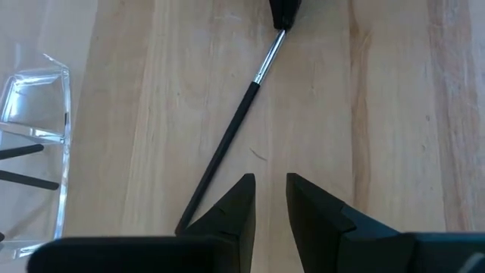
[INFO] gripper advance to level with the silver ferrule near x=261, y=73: 7.4 centimeters
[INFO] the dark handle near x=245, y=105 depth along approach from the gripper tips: 6.2 centimeters
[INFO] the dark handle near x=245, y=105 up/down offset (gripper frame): 2.2 centimeters up
